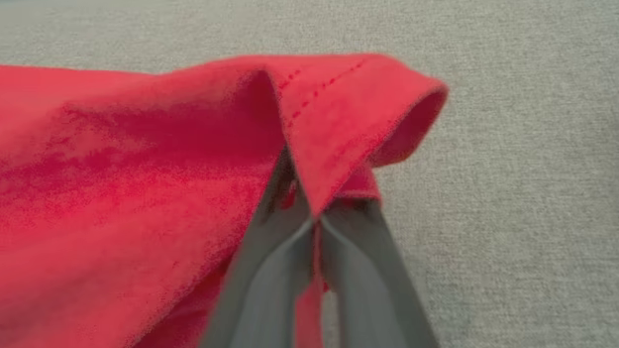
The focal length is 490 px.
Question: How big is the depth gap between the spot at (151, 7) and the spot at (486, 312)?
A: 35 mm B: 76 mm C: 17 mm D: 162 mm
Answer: D

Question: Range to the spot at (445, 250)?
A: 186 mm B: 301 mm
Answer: A

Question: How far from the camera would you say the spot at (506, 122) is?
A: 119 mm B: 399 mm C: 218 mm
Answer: C

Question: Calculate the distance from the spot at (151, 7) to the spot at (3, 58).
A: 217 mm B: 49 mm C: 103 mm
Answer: C

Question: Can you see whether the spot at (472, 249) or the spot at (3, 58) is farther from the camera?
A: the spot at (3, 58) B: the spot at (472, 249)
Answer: A

